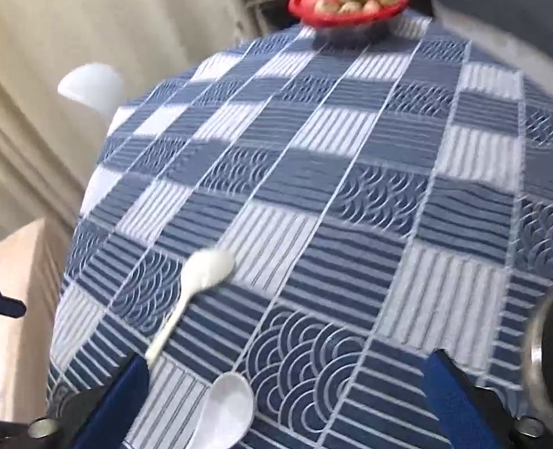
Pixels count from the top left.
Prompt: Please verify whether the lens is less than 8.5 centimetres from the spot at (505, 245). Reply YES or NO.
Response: NO

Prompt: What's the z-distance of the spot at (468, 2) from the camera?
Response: I'd estimate 45.4 centimetres.

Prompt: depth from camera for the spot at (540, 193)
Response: 22.5 centimetres.

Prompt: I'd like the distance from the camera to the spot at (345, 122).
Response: It's roughly 35.2 centimetres from the lens.

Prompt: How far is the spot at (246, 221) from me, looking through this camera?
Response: The depth is 30.2 centimetres.

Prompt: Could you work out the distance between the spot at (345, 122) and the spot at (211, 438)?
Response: 31.0 centimetres

